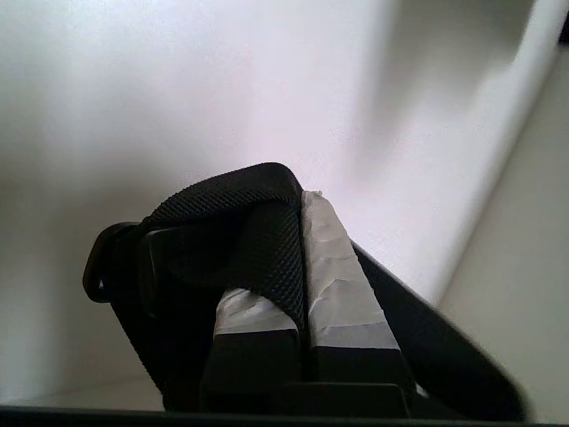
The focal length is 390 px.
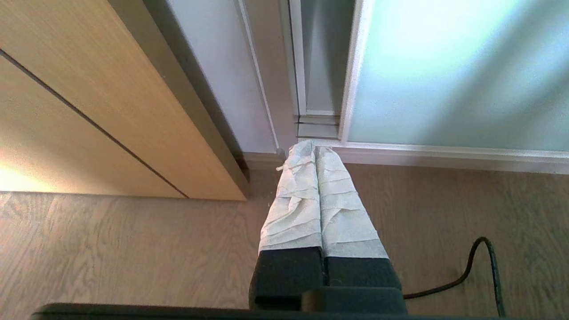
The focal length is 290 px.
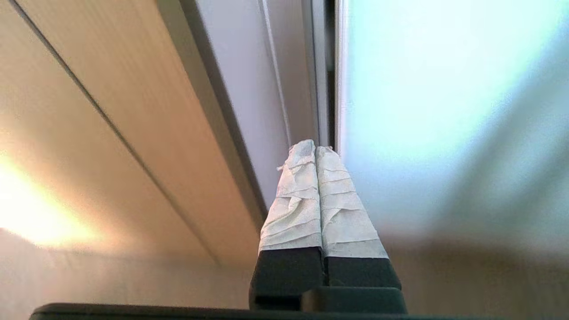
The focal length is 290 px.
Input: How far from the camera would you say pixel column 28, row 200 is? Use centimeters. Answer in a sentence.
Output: The range from the camera to pixel column 28, row 200 is 71.1 cm.
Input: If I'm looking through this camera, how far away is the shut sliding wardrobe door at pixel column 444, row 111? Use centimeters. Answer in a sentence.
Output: The z-distance from the camera to the shut sliding wardrobe door at pixel column 444, row 111 is 48.6 cm.
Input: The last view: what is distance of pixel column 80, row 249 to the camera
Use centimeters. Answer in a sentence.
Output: Pixel column 80, row 249 sits 88.9 cm from the camera.
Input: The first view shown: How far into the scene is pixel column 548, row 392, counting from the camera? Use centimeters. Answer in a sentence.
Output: Measured from the camera, pixel column 548, row 392 is 53.2 cm away.
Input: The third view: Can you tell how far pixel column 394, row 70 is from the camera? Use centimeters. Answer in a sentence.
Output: Pixel column 394, row 70 appears at a camera distance of 44.1 cm.
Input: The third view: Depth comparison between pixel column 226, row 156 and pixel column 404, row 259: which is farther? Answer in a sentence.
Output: Looking at pixel column 226, row 156 and pixel column 404, row 259, the one further back is pixel column 404, row 259.
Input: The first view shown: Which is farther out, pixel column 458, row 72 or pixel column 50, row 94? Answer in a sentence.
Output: Between pixel column 458, row 72 and pixel column 50, row 94, the object deeper in the scene is pixel column 458, row 72.
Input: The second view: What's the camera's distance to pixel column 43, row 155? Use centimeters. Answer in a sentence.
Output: The range from the camera to pixel column 43, row 155 is 53.9 cm.
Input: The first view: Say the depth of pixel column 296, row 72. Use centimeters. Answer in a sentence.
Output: Judging by eye, pixel column 296, row 72 is 38.0 cm from the camera.
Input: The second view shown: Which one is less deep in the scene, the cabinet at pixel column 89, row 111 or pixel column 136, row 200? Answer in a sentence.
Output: In the comparison between the cabinet at pixel column 89, row 111 and pixel column 136, row 200, the closer to the camera is the cabinet at pixel column 89, row 111.
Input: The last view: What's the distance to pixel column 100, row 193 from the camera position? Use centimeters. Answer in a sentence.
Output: From the lens, pixel column 100, row 193 is about 61.8 cm away.
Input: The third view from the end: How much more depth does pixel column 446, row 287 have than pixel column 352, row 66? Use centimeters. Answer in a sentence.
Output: The depth of pixel column 446, row 287 minus the depth of pixel column 352, row 66 comes out to 24.8 cm.
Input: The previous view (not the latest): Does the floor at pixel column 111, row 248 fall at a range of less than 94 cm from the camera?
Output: yes
